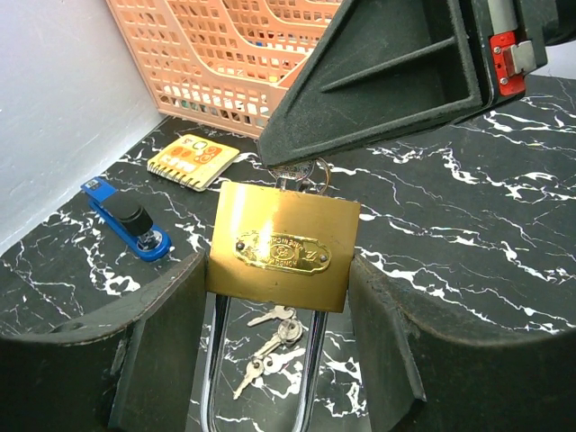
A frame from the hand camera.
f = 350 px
Question: Who's farther from the camera here, the yellow notepad or the small silver key at (255, 368)?
Answer: The yellow notepad

Question: I'm about to grab the brass padlock at (283, 251). How wide is it?
Answer: 2.2 in

